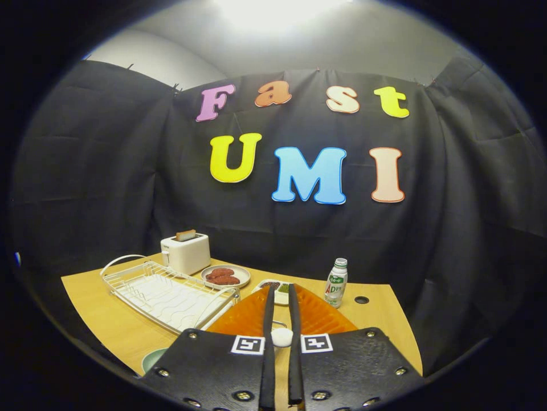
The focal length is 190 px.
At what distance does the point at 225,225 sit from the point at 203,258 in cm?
24.5

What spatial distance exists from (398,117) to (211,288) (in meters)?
1.24

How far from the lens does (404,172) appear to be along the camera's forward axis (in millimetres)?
706

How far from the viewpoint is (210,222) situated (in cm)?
98.0

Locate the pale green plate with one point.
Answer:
(152, 359)

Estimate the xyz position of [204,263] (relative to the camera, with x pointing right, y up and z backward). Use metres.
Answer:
(-0.322, -0.303, -0.788)

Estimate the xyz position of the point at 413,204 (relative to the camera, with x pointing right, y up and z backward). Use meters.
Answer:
(0.653, 0.016, -0.694)

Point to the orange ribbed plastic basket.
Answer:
[322, 317]

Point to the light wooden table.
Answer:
[96, 314]

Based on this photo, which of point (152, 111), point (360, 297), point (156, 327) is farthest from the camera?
point (152, 111)

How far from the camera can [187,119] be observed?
103.0cm

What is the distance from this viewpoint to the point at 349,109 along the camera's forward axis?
2.552 feet

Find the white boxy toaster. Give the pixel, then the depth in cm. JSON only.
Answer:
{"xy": [186, 253], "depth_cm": 67.3}

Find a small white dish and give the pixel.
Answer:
(282, 299)

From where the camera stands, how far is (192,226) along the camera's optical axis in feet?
3.32

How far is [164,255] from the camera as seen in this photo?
61.7 cm

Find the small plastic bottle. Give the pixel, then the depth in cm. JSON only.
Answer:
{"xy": [335, 282], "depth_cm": 47.5}

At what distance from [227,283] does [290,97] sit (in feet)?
3.49

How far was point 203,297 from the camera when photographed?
50.8 cm

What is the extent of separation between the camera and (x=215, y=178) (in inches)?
38.12

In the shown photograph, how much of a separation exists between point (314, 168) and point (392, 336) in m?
0.81

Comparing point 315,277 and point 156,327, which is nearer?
point 156,327

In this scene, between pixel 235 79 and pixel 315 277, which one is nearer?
pixel 315 277
